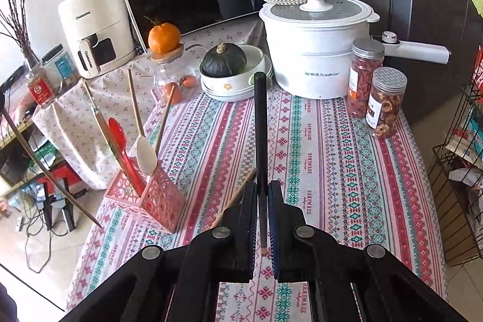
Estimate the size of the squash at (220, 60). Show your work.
Physical span ≈ 9.6 cm
Opposite edges: (202, 60), (246, 60)
Span in pixels = 246 − 202 = 44 px
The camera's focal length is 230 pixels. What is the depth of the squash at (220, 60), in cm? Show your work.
Depth = focal length × physical span / span in pixels = 230 × 9.6 / 44 = 50.2 cm
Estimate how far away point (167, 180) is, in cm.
30.3
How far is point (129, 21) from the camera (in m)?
0.574
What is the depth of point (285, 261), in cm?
6.4
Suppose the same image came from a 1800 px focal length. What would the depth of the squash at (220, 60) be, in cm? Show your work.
Depth = focal length × physical span / span in pixels = 1800 × 9.6 / 44 = 392.7 cm
